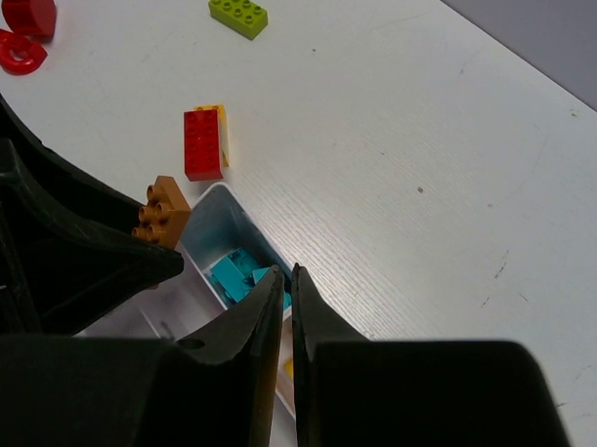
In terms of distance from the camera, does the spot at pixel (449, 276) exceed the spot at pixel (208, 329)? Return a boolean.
True

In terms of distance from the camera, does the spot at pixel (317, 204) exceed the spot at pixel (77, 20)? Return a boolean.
False

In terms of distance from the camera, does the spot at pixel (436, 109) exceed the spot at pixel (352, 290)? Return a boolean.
True

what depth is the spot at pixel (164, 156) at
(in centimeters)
Approximately 41.0cm.

